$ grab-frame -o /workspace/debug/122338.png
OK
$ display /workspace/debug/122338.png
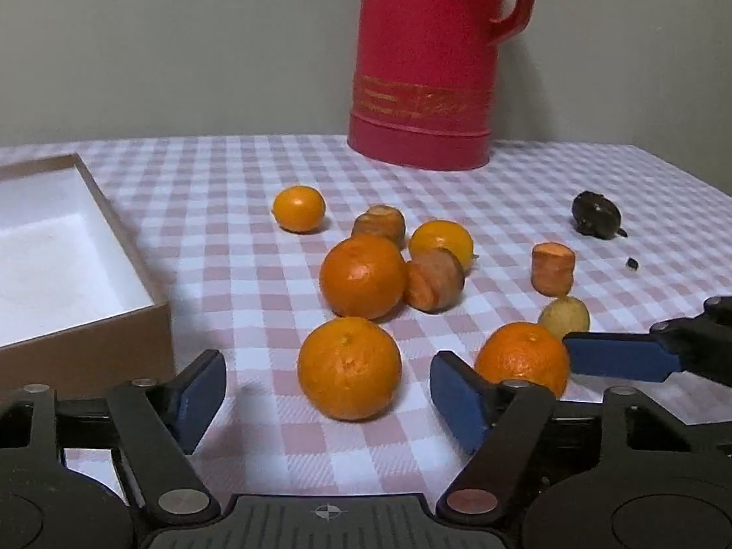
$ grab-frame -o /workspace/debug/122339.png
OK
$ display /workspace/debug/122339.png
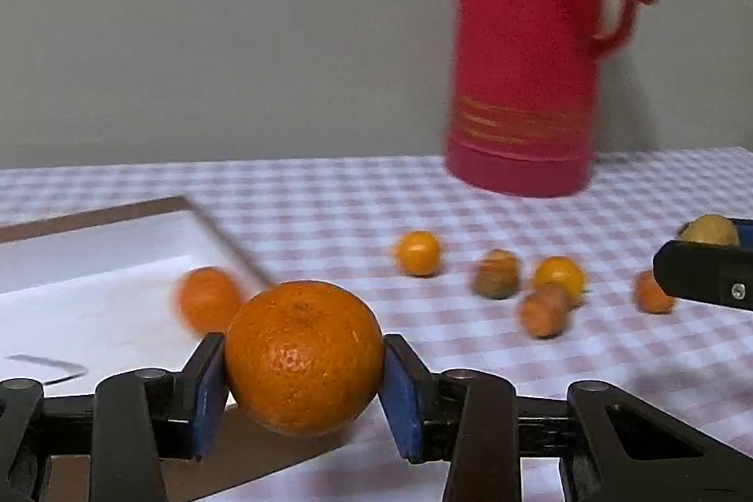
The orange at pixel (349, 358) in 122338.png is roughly 3.8 centimeters across.
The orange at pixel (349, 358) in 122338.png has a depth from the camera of 16.6 centimeters.
